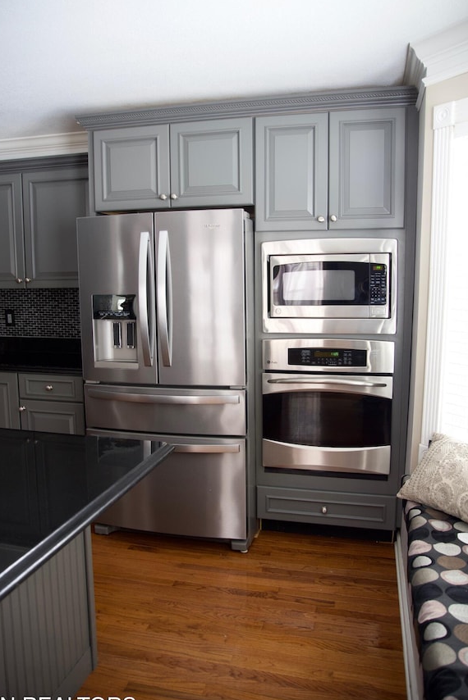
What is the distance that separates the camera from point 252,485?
2.90 meters

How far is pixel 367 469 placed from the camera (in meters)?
2.78

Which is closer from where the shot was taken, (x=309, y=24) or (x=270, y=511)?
(x=309, y=24)

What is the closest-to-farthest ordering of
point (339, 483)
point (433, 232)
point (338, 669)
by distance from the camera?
1. point (338, 669)
2. point (433, 232)
3. point (339, 483)

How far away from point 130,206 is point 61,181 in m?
0.71

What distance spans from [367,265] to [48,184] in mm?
2065

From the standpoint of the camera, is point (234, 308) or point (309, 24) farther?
point (234, 308)

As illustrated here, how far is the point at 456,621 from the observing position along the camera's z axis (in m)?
1.40

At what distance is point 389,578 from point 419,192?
1.88 metres

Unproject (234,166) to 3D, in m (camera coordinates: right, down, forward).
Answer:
(0.00, -0.97, 2.75)

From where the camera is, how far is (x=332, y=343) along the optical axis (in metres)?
2.73

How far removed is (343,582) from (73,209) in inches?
104

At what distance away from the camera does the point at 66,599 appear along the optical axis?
66.9 inches

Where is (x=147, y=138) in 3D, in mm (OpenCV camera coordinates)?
(-470, -1153, 2836)

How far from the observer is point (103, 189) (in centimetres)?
291

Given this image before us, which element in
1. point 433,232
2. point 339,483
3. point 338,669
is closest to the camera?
point 338,669

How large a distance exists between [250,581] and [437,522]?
104 cm

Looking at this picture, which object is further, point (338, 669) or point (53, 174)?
point (53, 174)

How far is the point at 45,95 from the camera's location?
106 inches

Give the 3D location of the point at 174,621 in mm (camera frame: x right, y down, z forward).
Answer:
(-256, 1169, 2248)

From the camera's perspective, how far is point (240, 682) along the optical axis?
190 centimetres

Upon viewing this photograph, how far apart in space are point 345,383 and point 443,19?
163 centimetres

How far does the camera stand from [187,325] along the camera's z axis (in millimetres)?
2708
